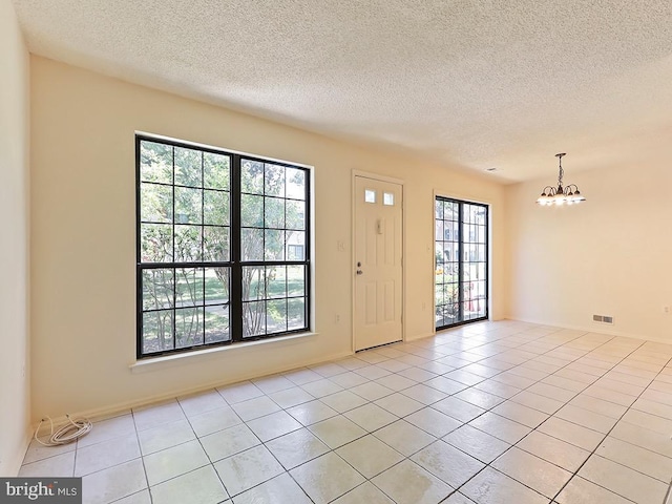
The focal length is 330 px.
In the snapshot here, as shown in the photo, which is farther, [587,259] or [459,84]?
[587,259]

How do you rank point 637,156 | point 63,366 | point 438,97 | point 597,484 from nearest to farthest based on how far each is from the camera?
point 597,484 → point 63,366 → point 438,97 → point 637,156

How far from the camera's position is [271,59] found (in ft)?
7.50

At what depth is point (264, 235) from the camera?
3.43 m

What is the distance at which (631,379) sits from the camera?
324 centimetres

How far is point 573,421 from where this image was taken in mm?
2428

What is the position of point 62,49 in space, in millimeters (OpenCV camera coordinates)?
(-1817, -1343, 2211)

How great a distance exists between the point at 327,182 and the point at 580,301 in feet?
15.0

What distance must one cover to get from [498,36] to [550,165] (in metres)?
3.58

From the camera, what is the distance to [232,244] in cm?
320

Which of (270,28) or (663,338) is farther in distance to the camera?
(663,338)

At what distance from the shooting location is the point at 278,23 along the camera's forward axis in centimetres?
194

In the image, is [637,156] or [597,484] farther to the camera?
[637,156]

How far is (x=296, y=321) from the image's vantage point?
3.68 meters

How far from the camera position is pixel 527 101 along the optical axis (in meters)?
2.86

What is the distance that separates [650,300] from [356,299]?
4196mm

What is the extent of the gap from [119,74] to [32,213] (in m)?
1.18

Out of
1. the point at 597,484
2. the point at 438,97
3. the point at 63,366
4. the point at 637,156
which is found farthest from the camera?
the point at 637,156

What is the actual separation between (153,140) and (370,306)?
2961 millimetres

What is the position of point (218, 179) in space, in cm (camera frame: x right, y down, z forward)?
(-111, -69, 316)

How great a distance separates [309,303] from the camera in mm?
3744

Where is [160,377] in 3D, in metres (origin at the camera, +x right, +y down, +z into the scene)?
(-1.46, 1.04, 2.76)

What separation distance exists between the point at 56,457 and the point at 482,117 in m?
4.17
